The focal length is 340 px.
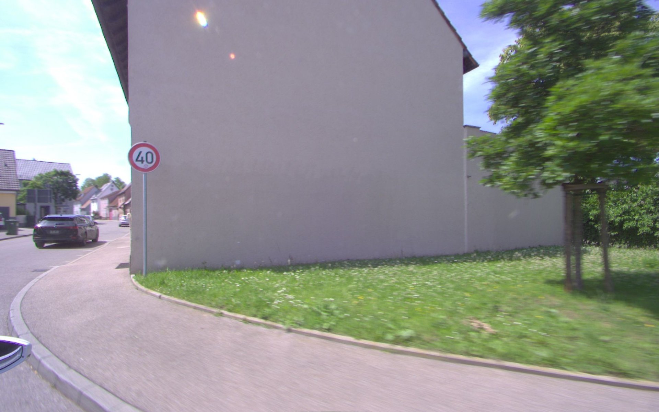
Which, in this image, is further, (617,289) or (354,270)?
(354,270)

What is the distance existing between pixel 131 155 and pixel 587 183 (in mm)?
8027

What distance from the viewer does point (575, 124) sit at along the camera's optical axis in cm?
396

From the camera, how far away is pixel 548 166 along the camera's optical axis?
4689 millimetres

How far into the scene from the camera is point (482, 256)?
10331 millimetres

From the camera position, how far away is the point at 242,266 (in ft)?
27.4

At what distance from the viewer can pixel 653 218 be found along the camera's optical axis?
44.5 ft

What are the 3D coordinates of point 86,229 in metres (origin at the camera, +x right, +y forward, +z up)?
(-11.55, 16.00, -0.78)

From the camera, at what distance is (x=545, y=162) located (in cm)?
474

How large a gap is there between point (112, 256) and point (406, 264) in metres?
9.46

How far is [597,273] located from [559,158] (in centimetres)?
388

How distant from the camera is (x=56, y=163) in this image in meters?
58.3

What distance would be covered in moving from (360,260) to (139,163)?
19.8 feet

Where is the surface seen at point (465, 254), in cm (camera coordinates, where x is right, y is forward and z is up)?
(469, 1164, -140)

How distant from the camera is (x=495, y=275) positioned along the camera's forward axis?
6.42 m

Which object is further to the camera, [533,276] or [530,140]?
[533,276]

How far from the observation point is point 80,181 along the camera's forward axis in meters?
54.5

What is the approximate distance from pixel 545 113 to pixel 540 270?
3.88 m

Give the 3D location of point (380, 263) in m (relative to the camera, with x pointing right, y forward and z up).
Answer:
(1.36, 8.98, -1.31)

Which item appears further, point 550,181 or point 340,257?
point 340,257

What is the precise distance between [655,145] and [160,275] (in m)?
7.67

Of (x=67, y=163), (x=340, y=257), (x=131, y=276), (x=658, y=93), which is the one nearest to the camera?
(x=658, y=93)

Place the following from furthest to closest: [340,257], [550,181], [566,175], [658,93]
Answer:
[340,257] → [550,181] → [566,175] → [658,93]
